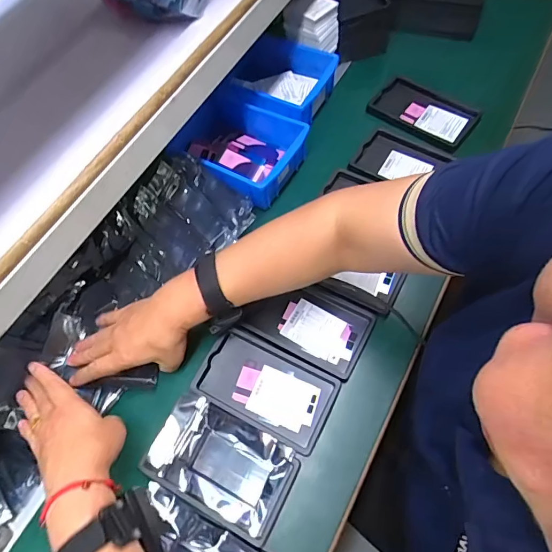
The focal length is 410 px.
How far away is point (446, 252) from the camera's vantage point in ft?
1.07

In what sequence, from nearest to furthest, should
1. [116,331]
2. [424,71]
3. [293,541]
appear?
[293,541] < [116,331] < [424,71]

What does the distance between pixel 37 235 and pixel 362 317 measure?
0.37 metres

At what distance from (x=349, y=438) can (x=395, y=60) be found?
2.208 ft

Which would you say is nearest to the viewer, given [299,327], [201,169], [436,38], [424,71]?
[299,327]

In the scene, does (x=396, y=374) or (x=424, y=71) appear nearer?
(x=396, y=374)

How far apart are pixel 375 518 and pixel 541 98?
137.5 cm

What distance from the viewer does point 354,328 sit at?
521mm

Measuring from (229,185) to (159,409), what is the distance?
12.15 inches

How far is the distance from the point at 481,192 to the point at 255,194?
347 millimetres

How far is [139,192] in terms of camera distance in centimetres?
59.0

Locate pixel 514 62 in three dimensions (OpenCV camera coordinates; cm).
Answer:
(44.6, -39.9, 77.5)

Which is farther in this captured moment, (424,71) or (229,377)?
(424,71)

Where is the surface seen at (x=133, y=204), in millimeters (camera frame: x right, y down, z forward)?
(-203, -102, 591)

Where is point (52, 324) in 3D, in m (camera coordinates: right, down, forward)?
(-0.282, 0.062, 0.523)

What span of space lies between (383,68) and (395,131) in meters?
0.21

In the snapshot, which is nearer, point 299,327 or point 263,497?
point 263,497

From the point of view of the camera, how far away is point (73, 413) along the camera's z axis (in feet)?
1.31

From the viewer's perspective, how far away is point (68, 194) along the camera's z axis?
37.0 centimetres

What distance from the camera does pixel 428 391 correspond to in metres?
0.35

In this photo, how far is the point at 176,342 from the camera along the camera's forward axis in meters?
0.46

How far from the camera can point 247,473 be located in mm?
456

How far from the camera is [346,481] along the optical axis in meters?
0.45
